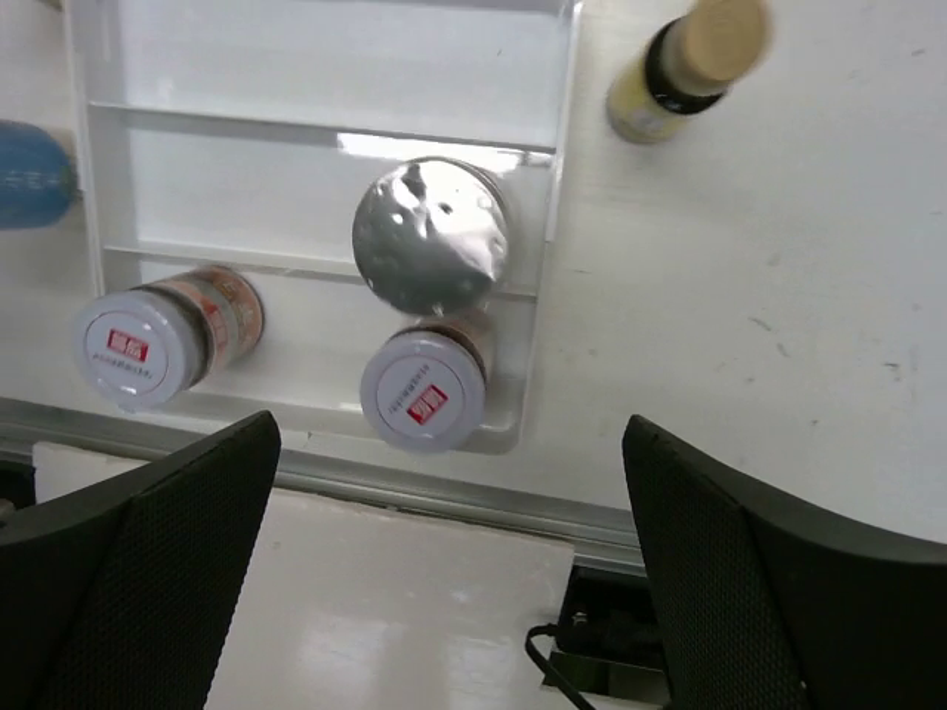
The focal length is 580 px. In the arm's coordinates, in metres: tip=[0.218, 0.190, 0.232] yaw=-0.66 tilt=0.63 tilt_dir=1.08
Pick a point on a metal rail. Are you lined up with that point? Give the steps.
Metal rail: at (446, 496)
Going straight down, the gripper lands at: (507, 296)
Offset right in the image ≈ -0.040 m
Offset up in the image ≈ -0.145 m
Image right, in the arm's axes = (cos(yaw), sin(yaw)) = (cos(-0.66), sin(-0.66)) = (0.790, -0.613)
Image up, in the arm's axes = (-sin(yaw), cos(yaw)) = (0.613, 0.790)
Move = offset right * image right + offset up * image up = -0.040 * (0.790, -0.613) + (-0.145) * (0.613, 0.790) = (-0.120, -0.090) m
Goal = tip + move = (0.218, 0.190) + (-0.120, -0.090) = (0.098, 0.100) m
Distance to move = sqrt((-0.120)^2 + (-0.090)^2) = 0.150 m
Lined up (within 0.02 m)? 0.150 >= 0.02, so no
